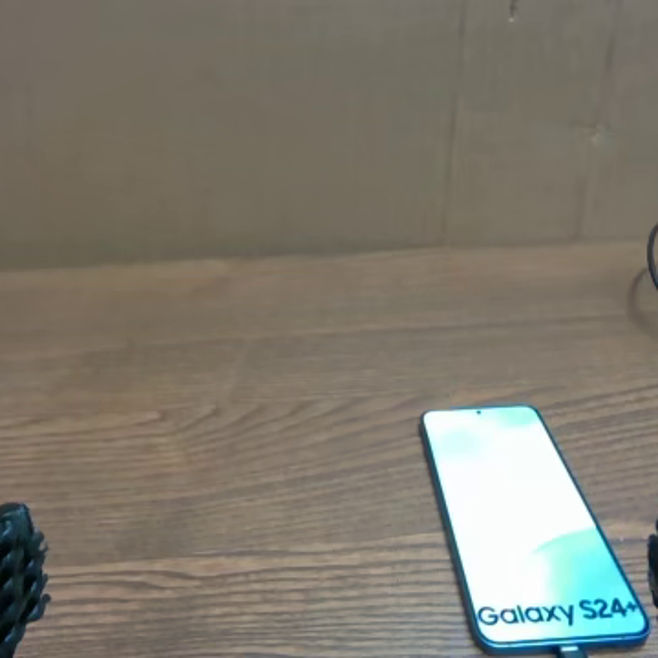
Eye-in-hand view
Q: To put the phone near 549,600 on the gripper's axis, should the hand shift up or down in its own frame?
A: Down
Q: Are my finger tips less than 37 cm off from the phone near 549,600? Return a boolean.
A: True
